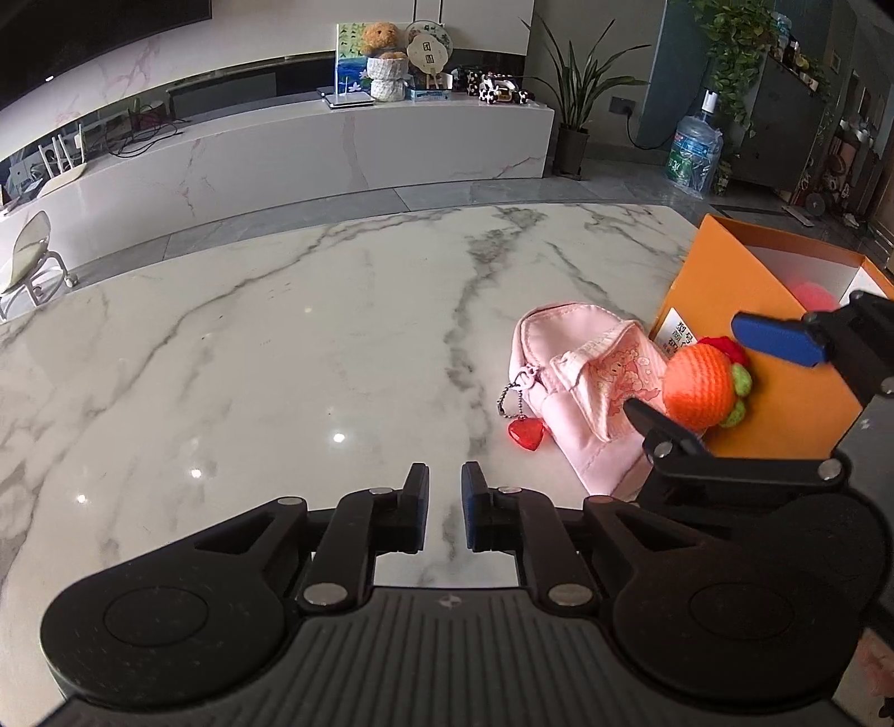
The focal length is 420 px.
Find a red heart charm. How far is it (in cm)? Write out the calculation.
Position in the image: (526, 430)
Endpoints: (510, 422), (542, 438)
Size in pixels = sqrt((542 - 510)^2 + (438 - 422)^2) = 36 px
Physical size: about 2.0 cm
Depth = focal length * physical size / size in pixels = 420 * 2.0 / 36 = 23.3 cm
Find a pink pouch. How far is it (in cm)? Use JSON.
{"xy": [579, 359], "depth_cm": 20.6}
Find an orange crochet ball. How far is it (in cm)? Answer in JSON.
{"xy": [699, 392], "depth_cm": 16.9}
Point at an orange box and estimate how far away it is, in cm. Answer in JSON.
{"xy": [740, 266], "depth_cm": 18.2}
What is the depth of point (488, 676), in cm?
4.4
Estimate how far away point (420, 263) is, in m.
0.339
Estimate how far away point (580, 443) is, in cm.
19.8
